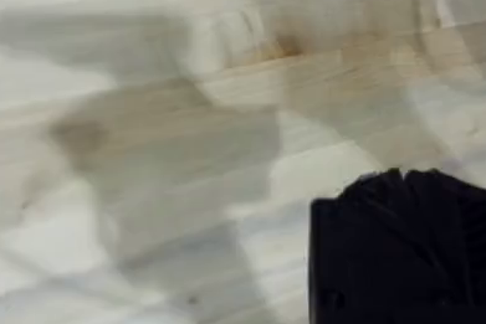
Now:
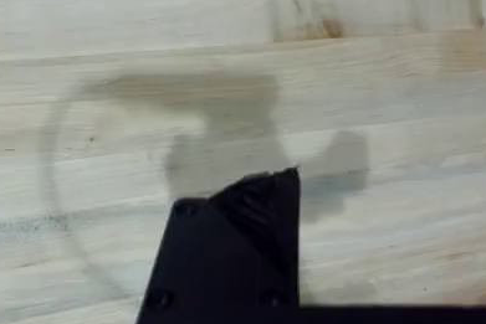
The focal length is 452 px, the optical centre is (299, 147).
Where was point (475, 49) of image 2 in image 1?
[433, 51]
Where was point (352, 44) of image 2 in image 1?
[310, 60]
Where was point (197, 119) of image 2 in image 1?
[149, 165]
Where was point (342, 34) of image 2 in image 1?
[299, 50]
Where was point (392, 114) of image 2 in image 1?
[356, 130]
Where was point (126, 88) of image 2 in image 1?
[59, 143]
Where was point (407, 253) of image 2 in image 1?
hidden
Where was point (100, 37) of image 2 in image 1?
[17, 87]
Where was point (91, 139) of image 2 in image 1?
[24, 207]
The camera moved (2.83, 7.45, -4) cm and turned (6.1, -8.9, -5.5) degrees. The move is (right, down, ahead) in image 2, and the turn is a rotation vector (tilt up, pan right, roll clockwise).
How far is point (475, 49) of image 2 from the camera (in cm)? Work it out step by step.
In image 1: (433, 51)
Lens distortion: small
Corrected for the turn = (433, 51) rotated by (-6.1, 8.9, 5.5) degrees = (518, 113)
Parallax in y = 113 - 49 = 64 px
Pixels from centre = 113 - 147 = -34 px
Depth = (focal length · move down - pixels from centre · move ahead) / parallax = (452 · 7.45 - (-34) · (-4)) / 64 = (3367.4 - 136) / 64 = 3231.4 / 64 = 50.5 cm
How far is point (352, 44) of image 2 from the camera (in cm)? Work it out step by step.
In image 1: (310, 60)
Lens distortion: small
Corrected for the turn = (310, 60) rotated by (-6.1, 8.9, 5.5) degrees = (386, 113)
Parallax in y = 113 - 44 = 69 px
Pixels from centre = 113 - 147 = -34 px
Depth = (focal length · move down - pixels from centre · move ahead) / parallax = (452 · 7.45 - (-34) · (-4)) / 69 = (3367.4 - 136) / 69 = 3231.4 / 69 = 46.8 cm
